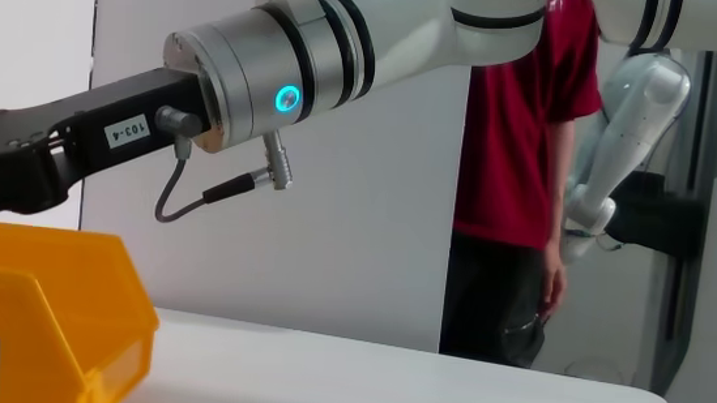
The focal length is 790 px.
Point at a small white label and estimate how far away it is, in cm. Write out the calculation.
Location: (128, 129)
Edge pixels: (107, 138), (146, 124)
Size in the image = √((146 - 107)² + (138 - 124)²) = 41 px
True size ≈ 1.9 cm
Distance from the camera = focal length × true size / size in the image = 790 × 1.9 / 41 = 36.6 cm
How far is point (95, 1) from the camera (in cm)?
86.1
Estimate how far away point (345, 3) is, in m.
0.42
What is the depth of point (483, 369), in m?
0.75
